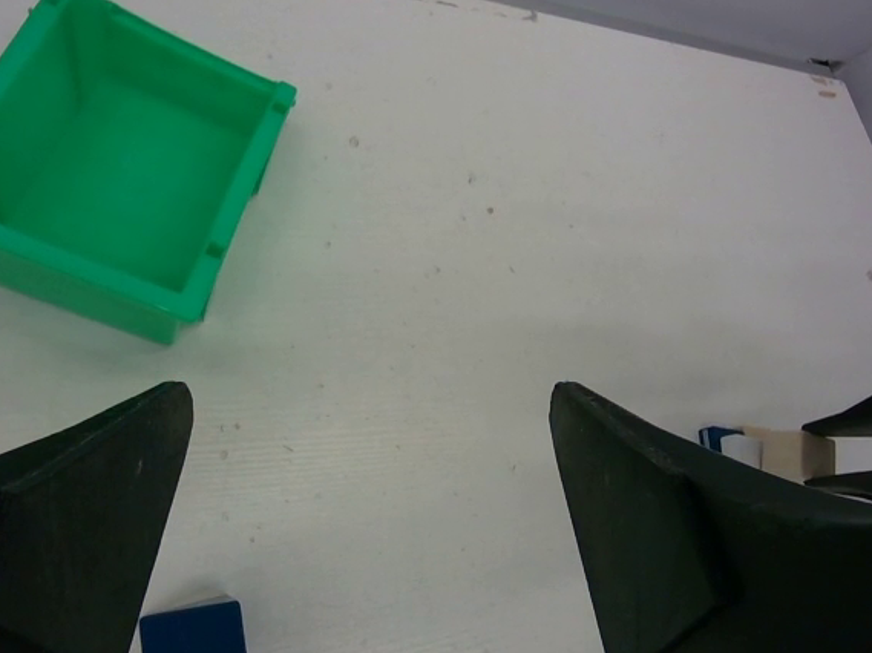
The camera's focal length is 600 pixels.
Tell me which way, left or right, the TCP should go for the blue block at pixel (195,643).
Hmm, left.
